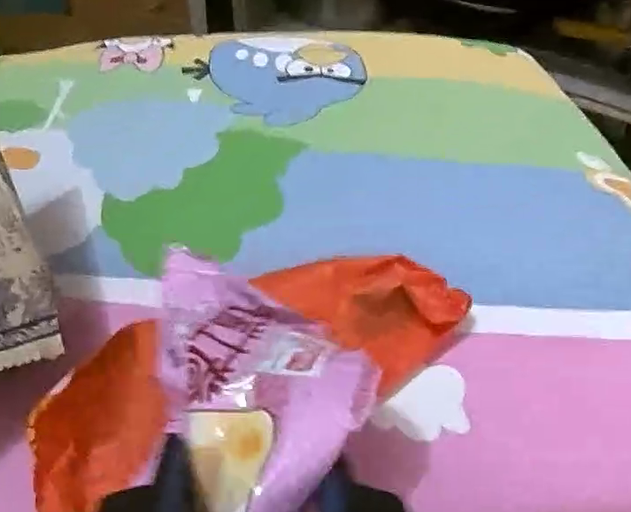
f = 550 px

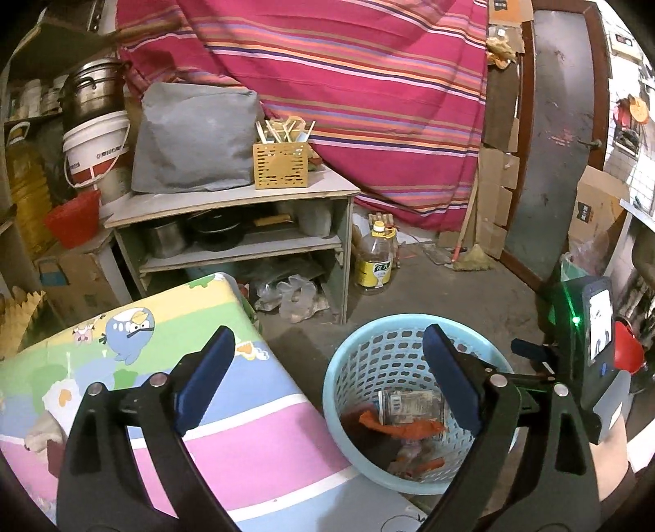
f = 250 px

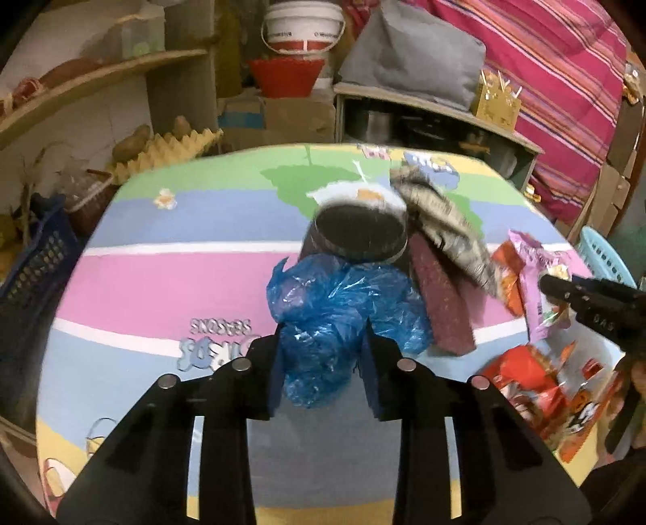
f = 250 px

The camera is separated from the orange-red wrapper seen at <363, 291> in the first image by 6.9 in.
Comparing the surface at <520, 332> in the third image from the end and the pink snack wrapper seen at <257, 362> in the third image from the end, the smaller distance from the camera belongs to the pink snack wrapper seen at <257, 362> in the third image from the end.
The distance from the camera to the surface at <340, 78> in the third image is 30.9 in.
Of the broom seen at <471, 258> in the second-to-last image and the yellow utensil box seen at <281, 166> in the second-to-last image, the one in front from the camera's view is the yellow utensil box.
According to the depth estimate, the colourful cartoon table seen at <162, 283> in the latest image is 7.3 in from the camera.
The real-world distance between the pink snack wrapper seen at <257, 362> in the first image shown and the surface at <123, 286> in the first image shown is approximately 3.9 in.
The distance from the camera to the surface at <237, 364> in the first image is 4.6 in.
